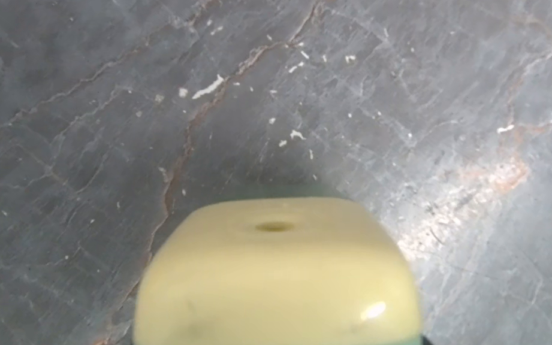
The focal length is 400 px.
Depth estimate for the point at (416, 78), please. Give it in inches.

It's 6.1 in away.

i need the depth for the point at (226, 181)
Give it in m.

Close to 0.159 m.

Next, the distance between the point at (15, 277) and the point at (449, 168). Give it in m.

Estimated: 0.174 m.

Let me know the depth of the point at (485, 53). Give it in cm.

15.3 cm.

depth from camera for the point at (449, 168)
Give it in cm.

Close to 15.8 cm.

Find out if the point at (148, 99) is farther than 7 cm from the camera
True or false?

true

